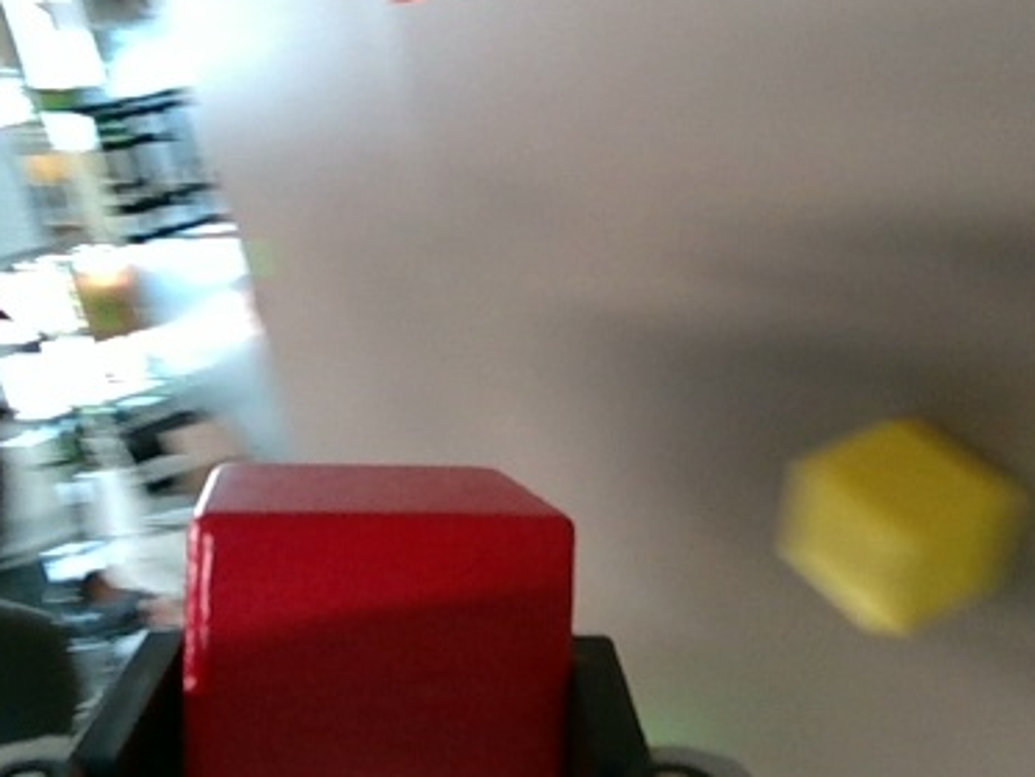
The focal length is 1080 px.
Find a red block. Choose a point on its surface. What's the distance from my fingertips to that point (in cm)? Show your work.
Where the fingertips would meet: pixel (385, 692), depth ≈ 16.4 cm
Red block: pixel (378, 614), depth ≈ 13.8 cm
Forward = object depth − fingertip depth = 13.8 − 16.4 = -2.6 cm
Right of the fingertips ≈ 0.1 cm
Down from the fingertips ≈ -1.9 cm
Straight-line distance = √(forward² + right² + down²) = √((-2.6)² + 0.1² + (-1.9)²) = 3.2 cm
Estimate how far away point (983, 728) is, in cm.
40.3
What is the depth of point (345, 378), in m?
1.086
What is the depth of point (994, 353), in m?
0.347
